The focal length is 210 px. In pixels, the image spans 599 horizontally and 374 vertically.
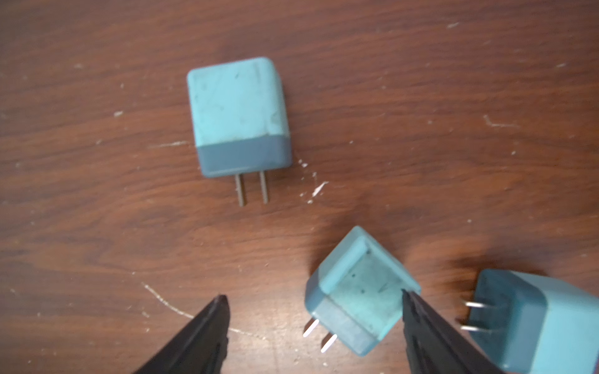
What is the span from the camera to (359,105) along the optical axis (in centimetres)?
11.5

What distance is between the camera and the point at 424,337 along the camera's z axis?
0.239 feet

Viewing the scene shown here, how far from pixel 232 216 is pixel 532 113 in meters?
0.172

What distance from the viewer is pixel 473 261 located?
12.1cm

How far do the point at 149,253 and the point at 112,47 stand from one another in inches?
4.47

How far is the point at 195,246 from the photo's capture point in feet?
0.424

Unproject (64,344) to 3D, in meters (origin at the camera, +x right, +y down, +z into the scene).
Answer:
(-0.163, 0.099, 0.142)

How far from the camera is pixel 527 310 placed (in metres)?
0.099

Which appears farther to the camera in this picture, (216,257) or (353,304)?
(216,257)

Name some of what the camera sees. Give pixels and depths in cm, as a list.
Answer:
- turquoise cube-shaped plastic plug [359,291]: 10.1 cm

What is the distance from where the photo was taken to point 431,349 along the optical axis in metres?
0.069

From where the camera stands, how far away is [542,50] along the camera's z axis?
4.21 inches

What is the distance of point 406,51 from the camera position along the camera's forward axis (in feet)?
0.362

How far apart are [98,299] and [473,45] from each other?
26.3 cm

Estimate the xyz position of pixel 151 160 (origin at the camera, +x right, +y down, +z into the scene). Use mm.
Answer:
(-91, -16, 125)

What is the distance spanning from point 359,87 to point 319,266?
0.094m
